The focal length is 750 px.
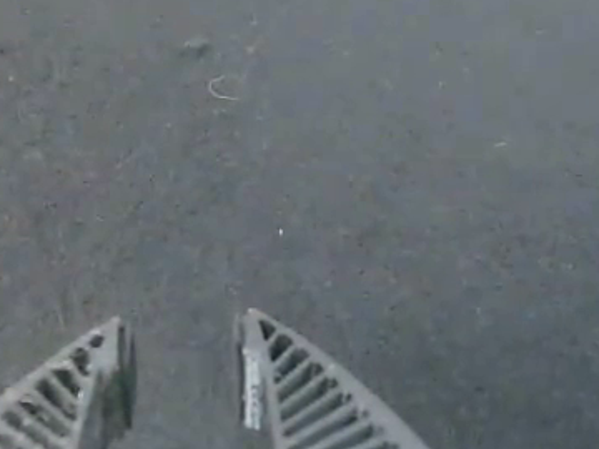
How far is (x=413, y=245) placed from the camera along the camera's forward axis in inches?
9.28

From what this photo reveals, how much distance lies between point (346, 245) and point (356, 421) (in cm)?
12.7

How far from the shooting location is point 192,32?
278 mm

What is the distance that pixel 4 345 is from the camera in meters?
0.199

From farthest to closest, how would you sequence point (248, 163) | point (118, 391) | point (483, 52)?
point (483, 52)
point (248, 163)
point (118, 391)

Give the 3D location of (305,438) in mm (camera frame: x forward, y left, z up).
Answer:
(106, -1, -30)

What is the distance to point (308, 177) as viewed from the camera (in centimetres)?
24.6

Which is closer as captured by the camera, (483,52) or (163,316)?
(163,316)

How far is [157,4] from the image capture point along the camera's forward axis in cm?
28.5

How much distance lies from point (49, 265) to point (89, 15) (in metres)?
0.110

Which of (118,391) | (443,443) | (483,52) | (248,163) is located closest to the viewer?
(118,391)

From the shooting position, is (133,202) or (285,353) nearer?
(285,353)

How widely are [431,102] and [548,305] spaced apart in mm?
82

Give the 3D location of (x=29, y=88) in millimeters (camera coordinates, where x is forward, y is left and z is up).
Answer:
(253, 93, 47)

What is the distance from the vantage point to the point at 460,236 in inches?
9.43

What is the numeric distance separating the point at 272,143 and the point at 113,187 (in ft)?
0.180

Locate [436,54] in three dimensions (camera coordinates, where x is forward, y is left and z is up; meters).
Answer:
(0.286, -0.049, 0.062)

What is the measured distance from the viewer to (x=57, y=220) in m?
0.224

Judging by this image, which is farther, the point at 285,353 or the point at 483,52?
the point at 483,52

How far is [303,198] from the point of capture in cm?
24.1

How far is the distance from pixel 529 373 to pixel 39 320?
5.39 inches

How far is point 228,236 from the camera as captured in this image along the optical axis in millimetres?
229

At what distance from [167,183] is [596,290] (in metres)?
0.133
